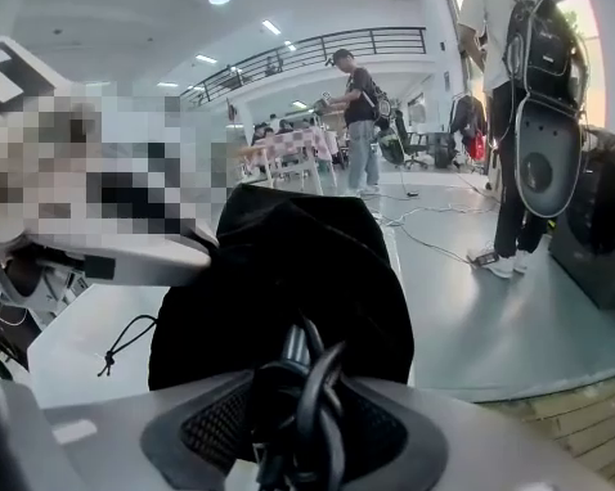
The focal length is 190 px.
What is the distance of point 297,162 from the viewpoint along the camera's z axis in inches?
69.63

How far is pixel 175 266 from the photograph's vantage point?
9.2cm

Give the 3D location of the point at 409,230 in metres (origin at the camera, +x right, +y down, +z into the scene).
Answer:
(0.729, -0.119, 1.338)

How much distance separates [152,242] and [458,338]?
0.897 meters

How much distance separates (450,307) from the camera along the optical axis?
2.359 ft

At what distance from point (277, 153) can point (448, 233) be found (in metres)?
1.502

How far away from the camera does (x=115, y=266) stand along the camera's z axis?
0.223 ft

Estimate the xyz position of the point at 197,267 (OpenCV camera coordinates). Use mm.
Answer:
(-65, 12, 106)

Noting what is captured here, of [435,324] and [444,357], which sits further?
[435,324]

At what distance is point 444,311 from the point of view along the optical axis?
71.2cm

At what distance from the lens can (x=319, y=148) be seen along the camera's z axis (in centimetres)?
161.4

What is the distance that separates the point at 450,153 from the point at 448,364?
446.6cm

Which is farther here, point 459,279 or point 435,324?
point 459,279

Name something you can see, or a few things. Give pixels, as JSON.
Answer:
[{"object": "coiled cable", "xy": [293, 462]}]

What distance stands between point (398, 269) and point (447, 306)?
12.46 inches

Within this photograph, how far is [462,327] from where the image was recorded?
0.628 metres

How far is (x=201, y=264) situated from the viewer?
10.8cm
